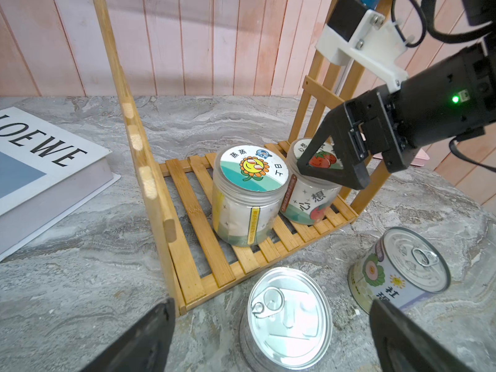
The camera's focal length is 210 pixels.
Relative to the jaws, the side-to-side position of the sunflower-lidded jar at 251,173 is 2.1 centimeters left.
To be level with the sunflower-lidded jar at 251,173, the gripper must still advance 13.0 centimeters.
